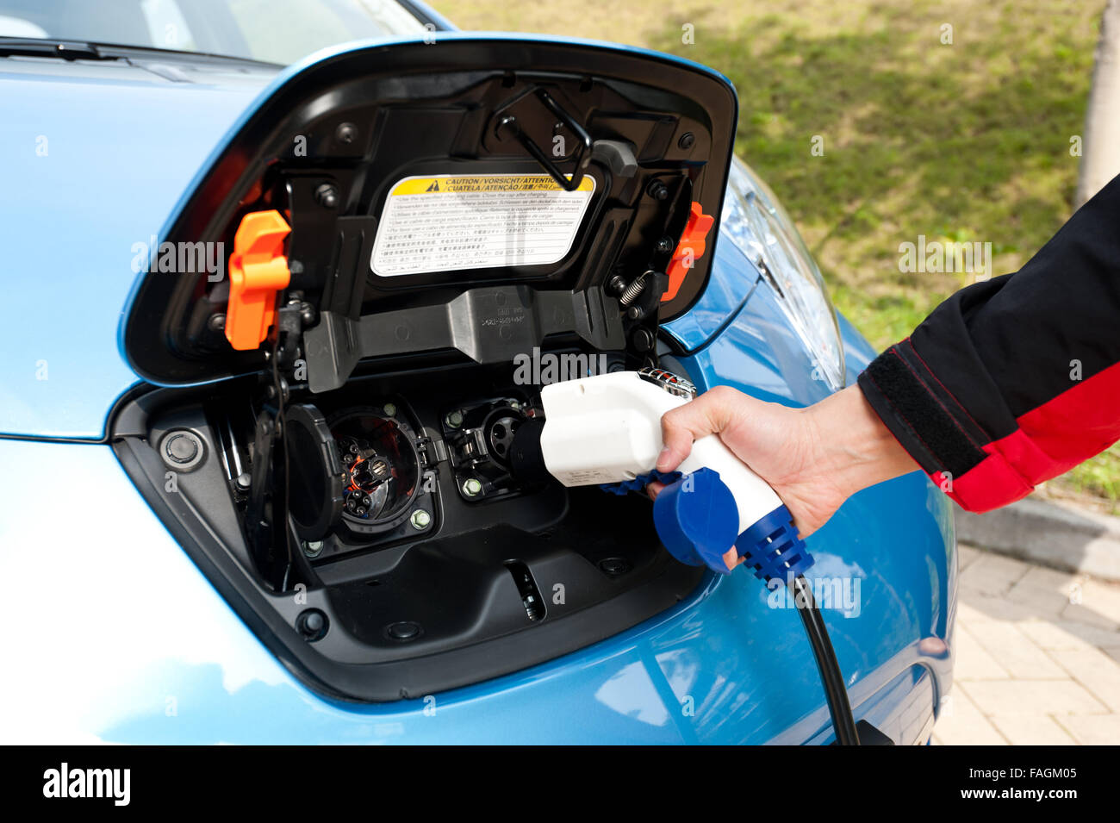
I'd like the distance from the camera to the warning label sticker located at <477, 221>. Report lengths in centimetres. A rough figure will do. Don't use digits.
eighty-one centimetres

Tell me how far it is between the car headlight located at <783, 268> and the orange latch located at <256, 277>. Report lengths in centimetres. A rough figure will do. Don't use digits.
fifty-one centimetres

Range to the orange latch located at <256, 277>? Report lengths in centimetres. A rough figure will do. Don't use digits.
seventy-three centimetres

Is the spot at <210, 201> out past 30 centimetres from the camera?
yes

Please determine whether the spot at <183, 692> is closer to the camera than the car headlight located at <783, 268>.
yes

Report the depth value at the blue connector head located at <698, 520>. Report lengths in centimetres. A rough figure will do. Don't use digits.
eighty centimetres

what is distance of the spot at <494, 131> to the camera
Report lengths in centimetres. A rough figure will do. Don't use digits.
seventy-six centimetres

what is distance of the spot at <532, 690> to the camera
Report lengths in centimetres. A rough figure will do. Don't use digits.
seventy-seven centimetres

